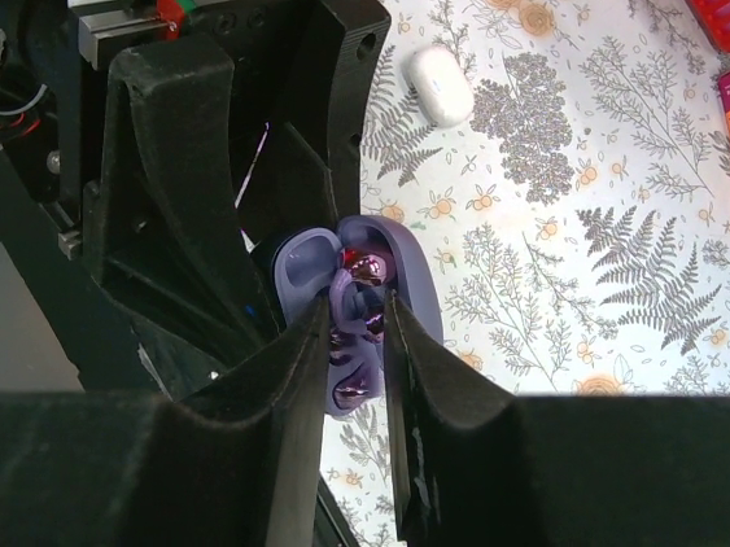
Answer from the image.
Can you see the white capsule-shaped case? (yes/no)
yes
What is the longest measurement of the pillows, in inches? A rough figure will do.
no pillows visible
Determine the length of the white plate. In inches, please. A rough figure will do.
not in the image
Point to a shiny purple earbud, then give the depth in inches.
[358, 316], 6 inches
